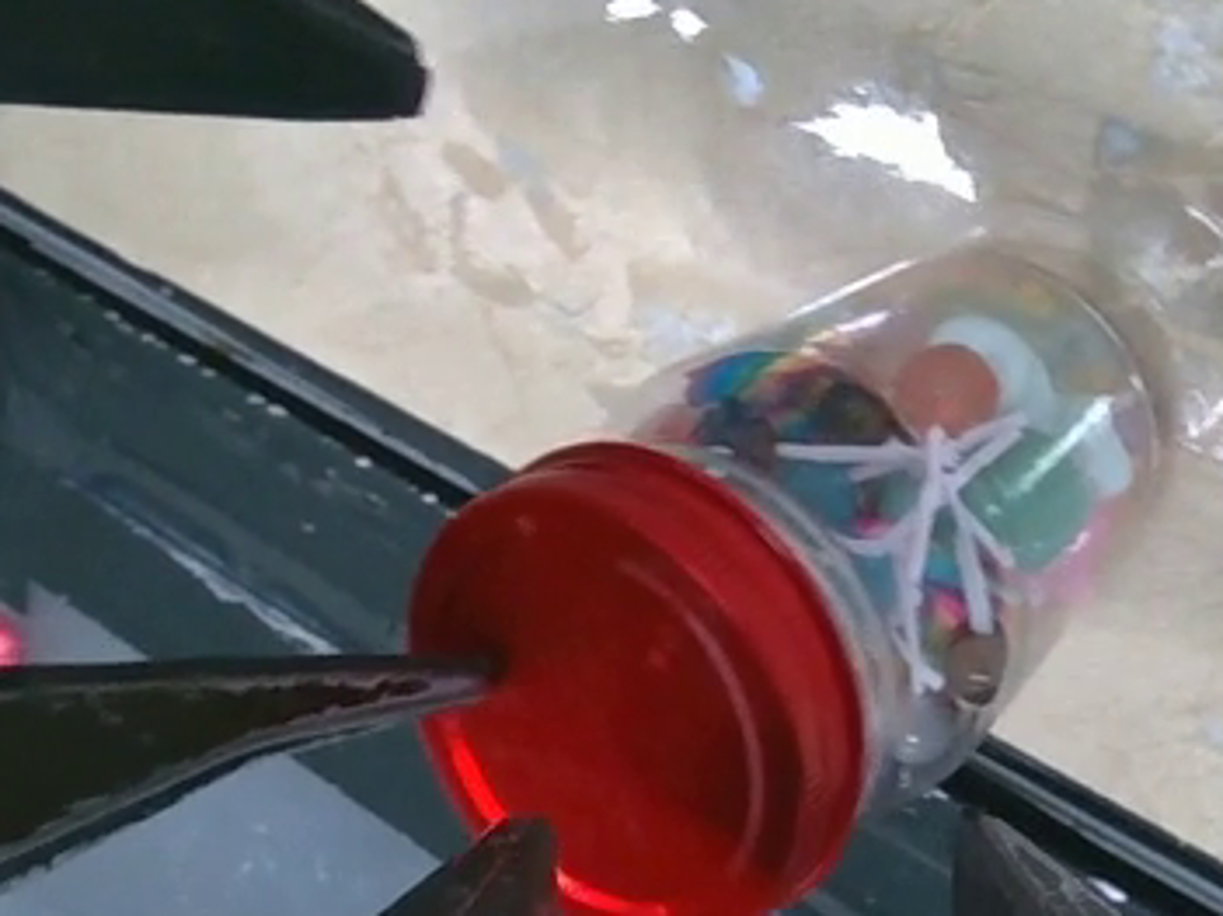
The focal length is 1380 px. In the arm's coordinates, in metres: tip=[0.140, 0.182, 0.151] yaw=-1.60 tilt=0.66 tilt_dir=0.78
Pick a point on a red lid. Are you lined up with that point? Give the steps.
Red lid: pixel (674, 715)
Where the gripper would land, going straight down: (787, 778)
Offset right in the image: about -0.015 m
Offset up in the image: about 0.005 m
Image right, in the arm's axes = (cos(yaw), sin(yaw)) = (cos(-1.60), sin(-1.60)) = (-0.029, -1.000)
Image up, in the arm's axes = (-sin(yaw), cos(yaw)) = (1.000, -0.029)
Move = offset right * image right + offset up * image up = -0.015 * (-0.029, -1.000) + 0.005 * (1.000, -0.029) = (0.005, 0.015) m
Goal = tip + move = (0.140, 0.182) + (0.005, 0.015) = (0.145, 0.197) m
Length of the move = sqrt(0.005^2 + 0.015^2) = 0.016 m
Lined up (within 0.02 m)? 0.016 < 0.02, so yes
